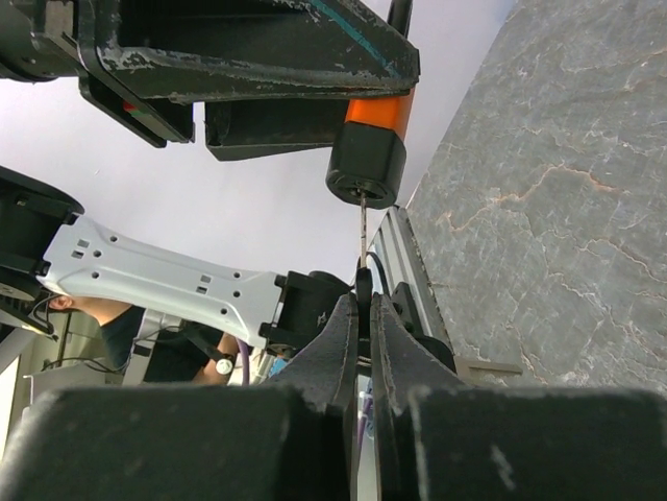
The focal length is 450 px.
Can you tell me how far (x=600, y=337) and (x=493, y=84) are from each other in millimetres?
357

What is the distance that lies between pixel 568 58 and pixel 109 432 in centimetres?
43.3

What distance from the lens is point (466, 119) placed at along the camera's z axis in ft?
1.786

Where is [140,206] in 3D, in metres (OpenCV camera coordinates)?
(-0.293, -0.068, 0.712)

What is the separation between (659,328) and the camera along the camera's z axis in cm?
20.7

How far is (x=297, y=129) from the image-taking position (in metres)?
0.175

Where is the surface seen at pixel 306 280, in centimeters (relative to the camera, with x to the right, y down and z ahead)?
(-2.4, 2.8, 42.2)

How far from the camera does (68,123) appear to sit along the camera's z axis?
0.649 metres

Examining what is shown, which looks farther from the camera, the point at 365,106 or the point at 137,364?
the point at 137,364

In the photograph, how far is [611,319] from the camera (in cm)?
23.5

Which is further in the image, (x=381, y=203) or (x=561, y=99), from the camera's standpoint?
(x=561, y=99)

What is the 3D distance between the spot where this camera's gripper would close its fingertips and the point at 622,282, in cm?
17.3

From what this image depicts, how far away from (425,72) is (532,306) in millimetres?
432

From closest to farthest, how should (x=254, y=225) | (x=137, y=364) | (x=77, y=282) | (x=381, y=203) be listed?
(x=381, y=203) < (x=77, y=282) < (x=254, y=225) < (x=137, y=364)

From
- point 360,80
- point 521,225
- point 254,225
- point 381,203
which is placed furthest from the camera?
point 254,225

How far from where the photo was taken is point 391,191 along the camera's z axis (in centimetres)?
13.8

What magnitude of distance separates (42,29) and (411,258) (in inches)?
19.11

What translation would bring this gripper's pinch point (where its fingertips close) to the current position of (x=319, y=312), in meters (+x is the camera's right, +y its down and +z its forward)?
(-0.023, 0.039, 0.265)

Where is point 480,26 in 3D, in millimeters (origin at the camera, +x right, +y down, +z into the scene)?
(202, -306, 598)

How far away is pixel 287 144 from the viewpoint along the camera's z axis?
0.176 meters

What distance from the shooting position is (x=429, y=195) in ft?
1.890

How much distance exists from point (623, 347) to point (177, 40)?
0.794 feet

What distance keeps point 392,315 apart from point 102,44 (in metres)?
0.098

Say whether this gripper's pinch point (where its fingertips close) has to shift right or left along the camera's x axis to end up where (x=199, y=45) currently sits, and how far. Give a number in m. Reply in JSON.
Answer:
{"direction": "left", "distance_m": 0.048}

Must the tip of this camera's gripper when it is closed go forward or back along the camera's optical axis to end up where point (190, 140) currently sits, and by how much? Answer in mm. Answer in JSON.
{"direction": "forward", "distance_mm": 23}

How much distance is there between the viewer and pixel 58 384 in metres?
0.723

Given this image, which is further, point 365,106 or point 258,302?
point 258,302
